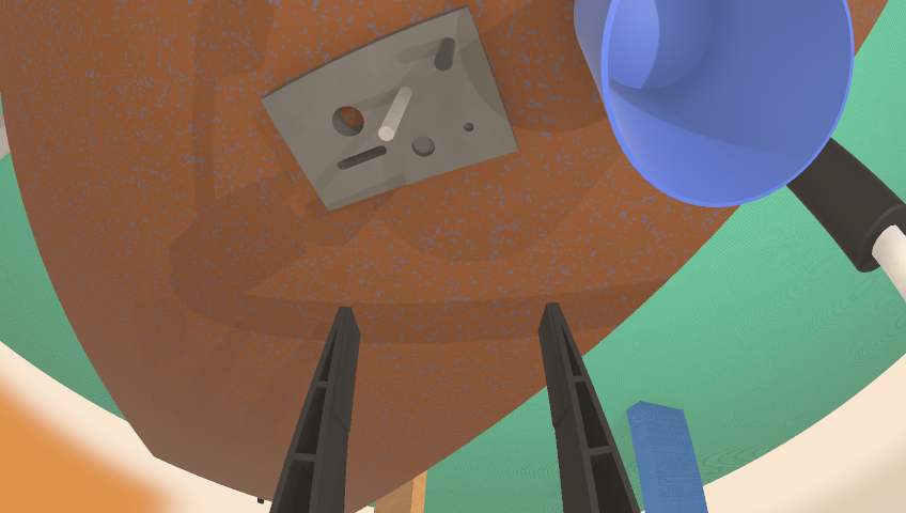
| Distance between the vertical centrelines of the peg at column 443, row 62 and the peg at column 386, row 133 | 0.034 m |
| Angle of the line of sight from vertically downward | 41° |
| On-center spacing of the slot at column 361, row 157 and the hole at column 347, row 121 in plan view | 0.024 m |
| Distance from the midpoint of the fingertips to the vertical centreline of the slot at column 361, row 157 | 0.057 m |
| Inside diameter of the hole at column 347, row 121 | 0.019 m |
